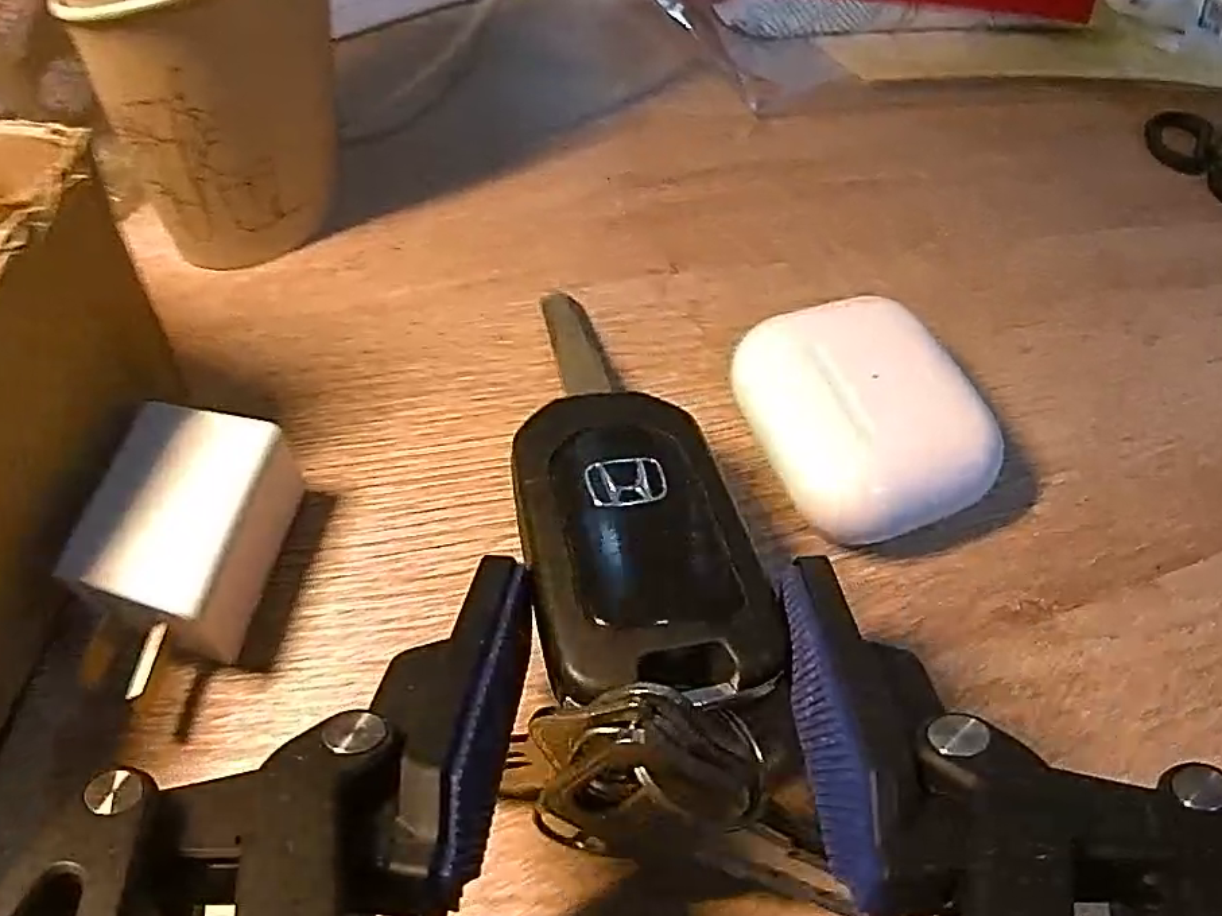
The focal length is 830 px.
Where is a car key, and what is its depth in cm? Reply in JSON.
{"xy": [652, 586], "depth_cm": 11.2}
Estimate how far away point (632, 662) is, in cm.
10.4
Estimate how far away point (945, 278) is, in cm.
20.7
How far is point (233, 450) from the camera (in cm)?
13.6
